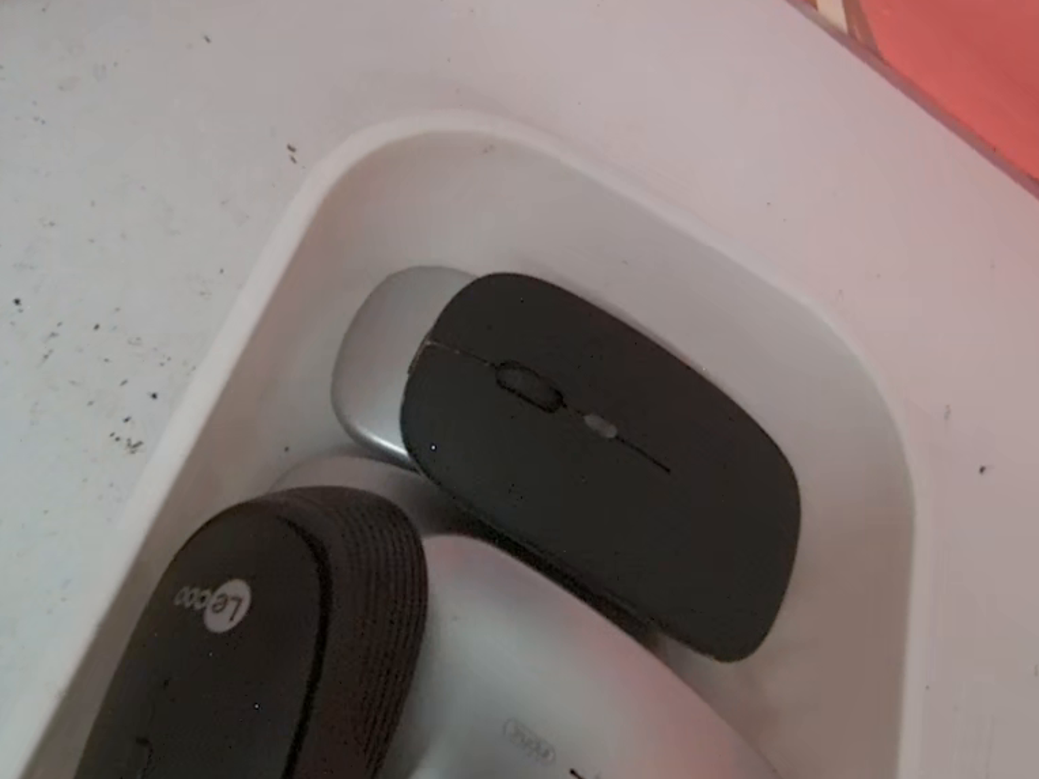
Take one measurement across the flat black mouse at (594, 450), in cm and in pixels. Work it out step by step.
True span ≈ 12.9 cm
Edge pixels: (369, 297), (790, 583)
Span in pixels = √((790 - 369)² + (583 - 297)²) = 509 px
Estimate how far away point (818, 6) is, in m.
0.428
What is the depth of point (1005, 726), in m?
0.286
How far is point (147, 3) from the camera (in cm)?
27.2
